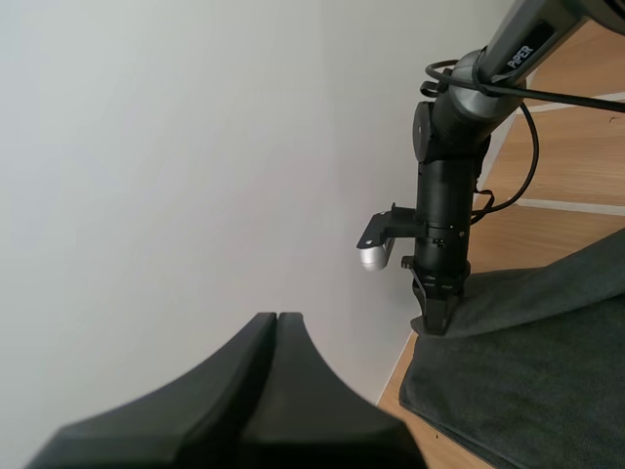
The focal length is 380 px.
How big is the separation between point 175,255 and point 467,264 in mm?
316

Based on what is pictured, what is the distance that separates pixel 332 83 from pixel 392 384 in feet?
1.462

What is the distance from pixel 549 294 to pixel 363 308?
0.234m

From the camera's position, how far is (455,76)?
324mm

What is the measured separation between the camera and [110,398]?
40.0 cm

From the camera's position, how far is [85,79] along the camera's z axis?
34.2cm

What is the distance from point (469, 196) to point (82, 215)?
37.7 cm

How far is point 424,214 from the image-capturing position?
390 millimetres

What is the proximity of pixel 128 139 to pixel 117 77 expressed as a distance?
57 millimetres

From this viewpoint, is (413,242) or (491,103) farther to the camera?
(413,242)

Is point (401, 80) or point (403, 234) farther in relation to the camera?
point (401, 80)

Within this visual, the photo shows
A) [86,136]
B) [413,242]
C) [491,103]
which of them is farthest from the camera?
[413,242]

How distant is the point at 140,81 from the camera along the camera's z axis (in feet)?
1.193

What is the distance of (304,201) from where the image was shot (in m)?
0.472

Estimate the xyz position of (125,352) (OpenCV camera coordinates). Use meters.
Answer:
(-0.206, 0.127, 0.399)

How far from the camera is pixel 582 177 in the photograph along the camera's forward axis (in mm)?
488

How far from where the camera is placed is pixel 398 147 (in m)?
0.529

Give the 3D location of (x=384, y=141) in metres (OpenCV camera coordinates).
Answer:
(0.088, -0.124, 0.515)

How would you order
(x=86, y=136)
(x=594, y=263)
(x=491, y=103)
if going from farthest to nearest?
(x=594, y=263)
(x=86, y=136)
(x=491, y=103)

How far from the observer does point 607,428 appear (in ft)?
1.165

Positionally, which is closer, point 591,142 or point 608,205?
point 608,205

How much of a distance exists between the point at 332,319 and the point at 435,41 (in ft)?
1.355

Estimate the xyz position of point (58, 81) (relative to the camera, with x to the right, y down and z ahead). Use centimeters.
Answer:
(-23.1, -13.3, 33.2)
